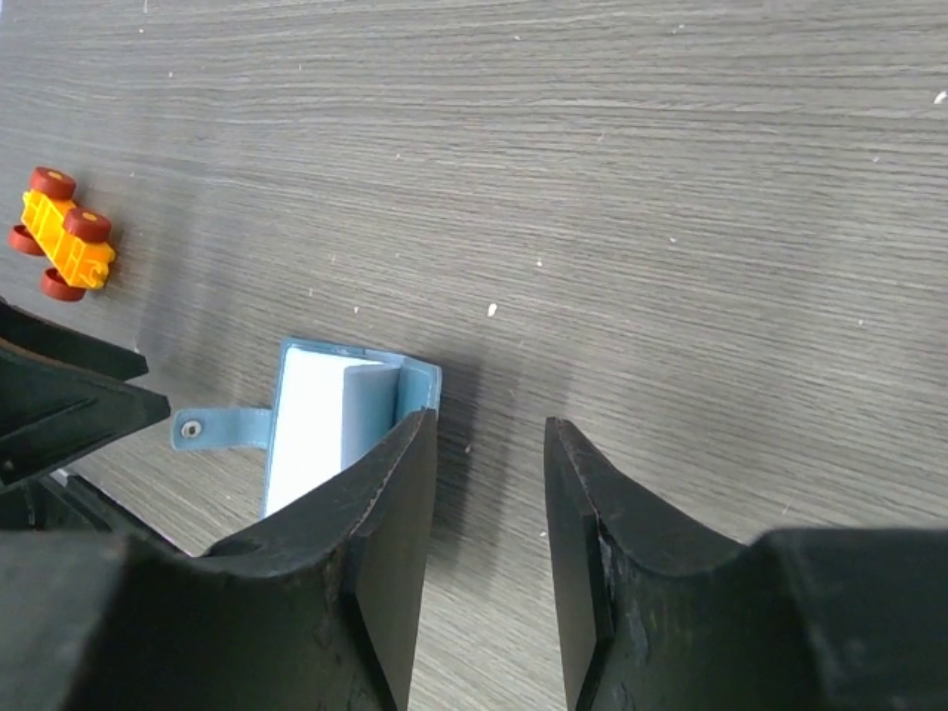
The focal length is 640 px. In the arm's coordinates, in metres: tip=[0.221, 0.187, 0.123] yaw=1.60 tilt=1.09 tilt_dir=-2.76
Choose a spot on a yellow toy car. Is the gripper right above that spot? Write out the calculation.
Yellow toy car: at (62, 245)
Spot straight below the gripper: (646, 429)
Gap right in the image ≈ -0.401 m
Gap up in the image ≈ 0.122 m
Image right, in the arm's axes = (cos(yaw), sin(yaw)) = (cos(1.60), sin(1.60)) = (-0.029, 1.000)
Image up, in the arm's axes = (-sin(yaw), cos(yaw)) = (-1.000, -0.029)
Move = gap right · image right + gap up · image up = -0.401 · (-0.029, 1.000) + 0.122 · (-1.000, -0.029) = (-0.110, -0.405) m
Goal = tip + move = (0.221, 0.187) + (-0.110, -0.405) = (0.111, -0.218) m
Distance to move = √((-0.110)² + (-0.405)²) = 0.420 m
Lined up (within 0.02 m)? 0.420 ≥ 0.02, so no
